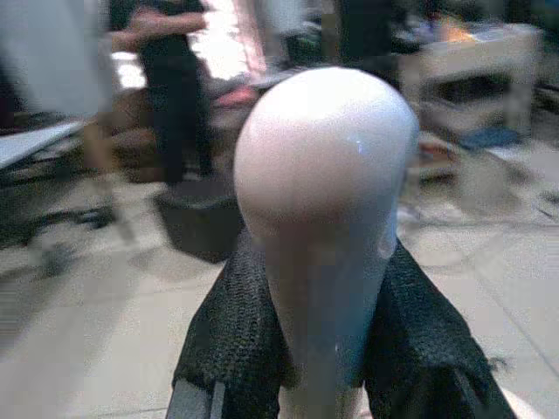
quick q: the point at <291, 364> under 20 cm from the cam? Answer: Yes
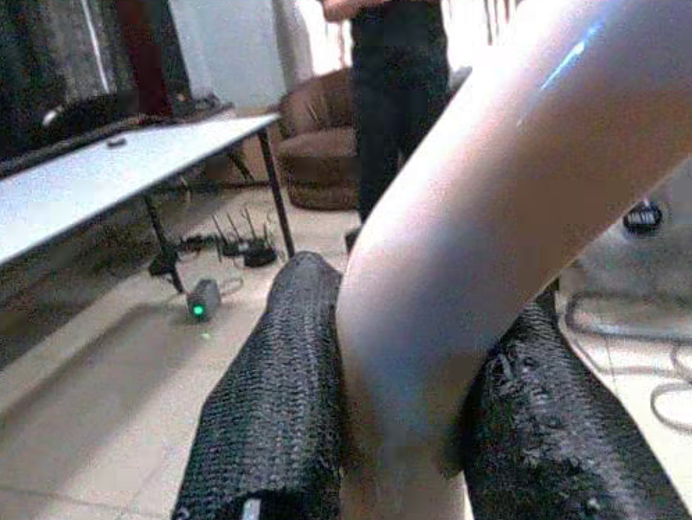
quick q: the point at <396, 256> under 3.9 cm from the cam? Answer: No
